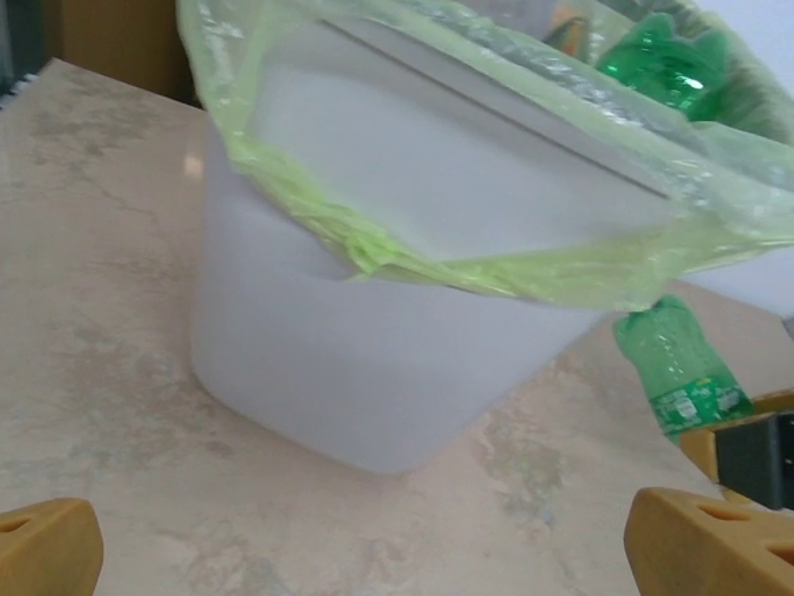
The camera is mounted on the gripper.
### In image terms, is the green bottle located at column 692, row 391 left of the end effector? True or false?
False

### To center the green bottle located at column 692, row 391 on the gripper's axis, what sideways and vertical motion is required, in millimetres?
253 millimeters right, 148 millimeters down

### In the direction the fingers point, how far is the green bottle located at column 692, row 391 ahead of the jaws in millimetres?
266 millimeters

